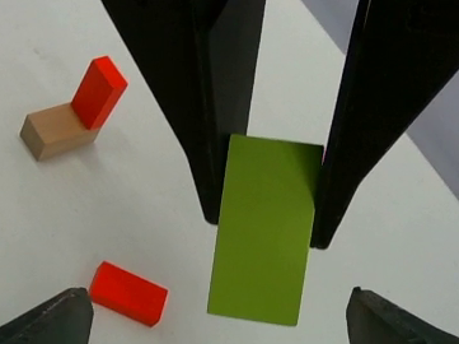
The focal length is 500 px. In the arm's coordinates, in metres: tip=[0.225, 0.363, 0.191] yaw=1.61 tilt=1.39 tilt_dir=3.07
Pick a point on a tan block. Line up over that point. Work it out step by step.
Tan block: at (55, 134)
Spot straight below the gripper: (215, 300)
Offset right in the picture: about -0.036 m
Offset up in the picture: about 0.169 m
Picture right, in the arm's axes = (cos(yaw), sin(yaw)) = (cos(1.61), sin(1.61)) = (-0.039, 0.999)
Picture up, in the arm's axes = (-sin(yaw), cos(yaw)) = (-0.999, -0.039)
Move = offset right * picture right + offset up * picture up = -0.036 * (-0.039, 0.999) + 0.169 * (-0.999, -0.039) = (-0.167, -0.043) m
New position = tip + move = (0.225, 0.363) + (-0.167, -0.043) = (0.058, 0.320) m
Length of the move = sqrt((-0.167)^2 + (-0.043)^2) = 0.172 m
Lined up to begin with (within 0.02 m)? 0.172 >= 0.02, so no
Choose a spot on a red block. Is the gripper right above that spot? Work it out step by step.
Red block: at (102, 91)
Spot straight below the gripper: (215, 300)
Offset right in the picture: about -0.017 m
Offset up in the picture: about 0.184 m
Picture right, in the arm's axes = (cos(yaw), sin(yaw)) = (cos(1.61), sin(1.61)) = (-0.039, 0.999)
Picture up, in the arm's axes = (-sin(yaw), cos(yaw)) = (-0.999, -0.039)
Move = offset right * picture right + offset up * picture up = -0.017 * (-0.039, 0.999) + 0.184 * (-0.999, -0.039) = (-0.183, -0.024) m
New position = tip + move = (0.225, 0.363) + (-0.183, -0.024) = (0.042, 0.339) m
Length of the move = sqrt((-0.183)^2 + (-0.024)^2) = 0.185 m
Lined up (within 0.02 m)? 0.185 >= 0.02, so no
